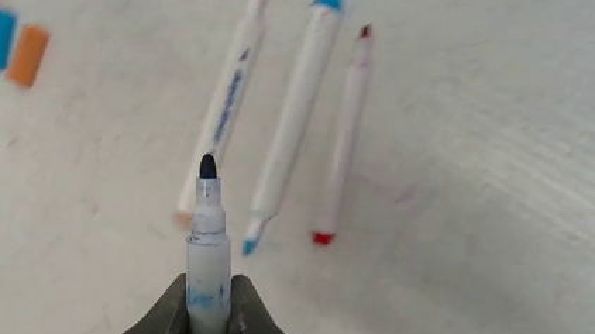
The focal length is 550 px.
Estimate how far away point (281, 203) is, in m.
0.24
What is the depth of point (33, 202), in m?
0.29
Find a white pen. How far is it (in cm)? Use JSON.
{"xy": [326, 7], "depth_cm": 21.8}
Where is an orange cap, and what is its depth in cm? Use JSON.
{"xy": [34, 37], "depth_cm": 28.3}
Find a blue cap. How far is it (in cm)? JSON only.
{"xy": [0, 19], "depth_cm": 29.2}
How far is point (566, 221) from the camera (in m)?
0.19
